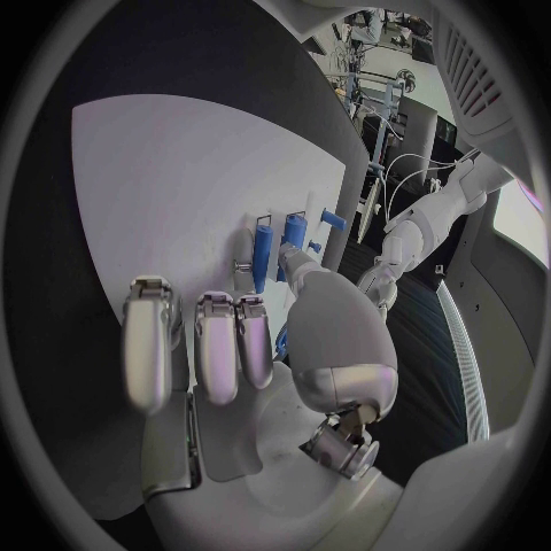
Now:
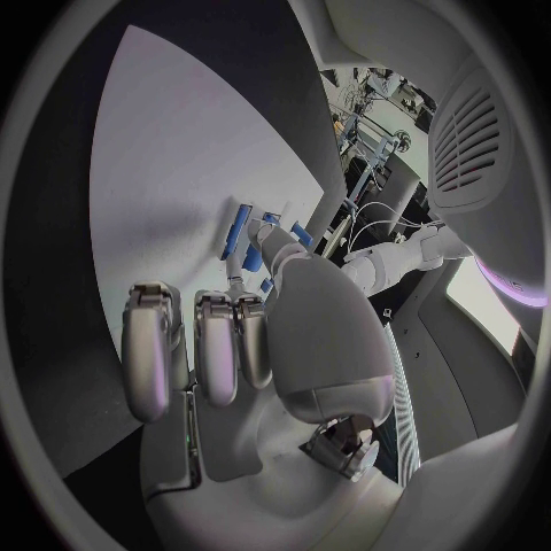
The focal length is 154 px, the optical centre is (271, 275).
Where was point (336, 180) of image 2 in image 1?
[355, 148]
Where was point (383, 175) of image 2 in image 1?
[400, 122]
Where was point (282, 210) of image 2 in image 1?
[306, 204]
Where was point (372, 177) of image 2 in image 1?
[389, 129]
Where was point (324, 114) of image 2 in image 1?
[321, 87]
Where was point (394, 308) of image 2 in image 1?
[445, 262]
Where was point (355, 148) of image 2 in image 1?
[363, 107]
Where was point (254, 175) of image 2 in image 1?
[264, 181]
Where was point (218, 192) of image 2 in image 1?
[230, 216]
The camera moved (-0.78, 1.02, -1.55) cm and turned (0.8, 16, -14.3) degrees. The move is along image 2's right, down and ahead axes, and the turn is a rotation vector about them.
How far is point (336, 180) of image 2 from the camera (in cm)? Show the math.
Match in image 1: (355, 148)
Lens distortion: too large to triangulate
Depth ≈ 38.8 cm
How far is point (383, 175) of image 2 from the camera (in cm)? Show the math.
Match in image 1: (400, 122)
Lens distortion: too large to triangulate
Depth ≈ 110.0 cm
